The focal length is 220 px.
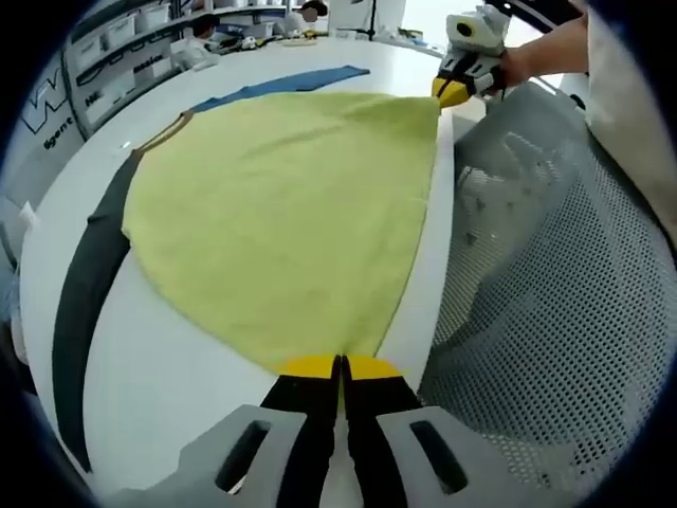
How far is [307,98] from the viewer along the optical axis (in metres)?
0.30

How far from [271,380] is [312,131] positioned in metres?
0.26

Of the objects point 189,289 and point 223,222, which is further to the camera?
point 223,222

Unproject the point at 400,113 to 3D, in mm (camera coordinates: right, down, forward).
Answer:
(74, -180, 242)

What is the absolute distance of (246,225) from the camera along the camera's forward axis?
16.7 cm

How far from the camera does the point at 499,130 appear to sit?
7.56 inches

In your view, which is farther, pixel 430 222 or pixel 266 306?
pixel 430 222

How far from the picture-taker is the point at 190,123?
26.0cm

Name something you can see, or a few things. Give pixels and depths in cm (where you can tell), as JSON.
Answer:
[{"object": "black sleeve", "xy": [80, 318]}, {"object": "white table", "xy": [159, 365]}, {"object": "blue sleeve", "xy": [286, 85], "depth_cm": 34.6}, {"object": "yellow garment", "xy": [280, 206], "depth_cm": 17.9}]

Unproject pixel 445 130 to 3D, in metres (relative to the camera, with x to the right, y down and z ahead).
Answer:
(0.164, -0.196, 0.292)

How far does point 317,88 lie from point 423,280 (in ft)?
1.30

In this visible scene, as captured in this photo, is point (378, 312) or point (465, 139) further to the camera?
point (465, 139)

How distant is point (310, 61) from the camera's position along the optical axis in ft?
1.62

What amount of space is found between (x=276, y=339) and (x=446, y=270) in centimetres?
13.6

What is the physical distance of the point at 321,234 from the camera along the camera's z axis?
0.554 ft

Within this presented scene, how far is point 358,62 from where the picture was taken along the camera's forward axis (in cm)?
51.5

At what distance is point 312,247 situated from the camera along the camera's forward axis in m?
0.16

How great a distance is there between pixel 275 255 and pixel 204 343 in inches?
3.19
